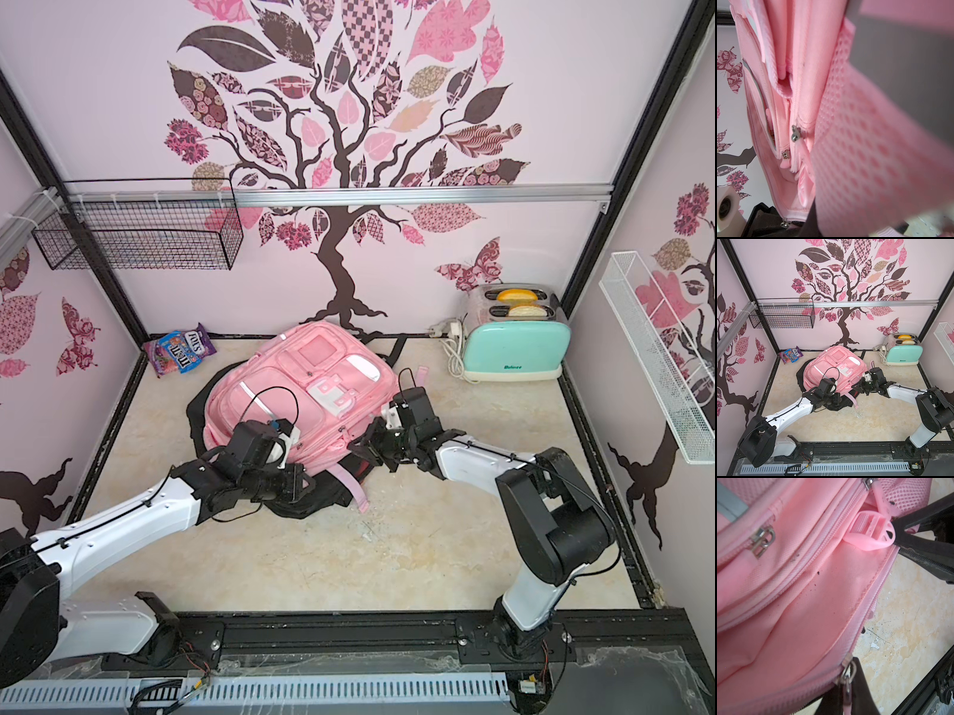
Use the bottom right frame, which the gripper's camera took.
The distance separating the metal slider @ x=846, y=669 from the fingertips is 0.02 m.
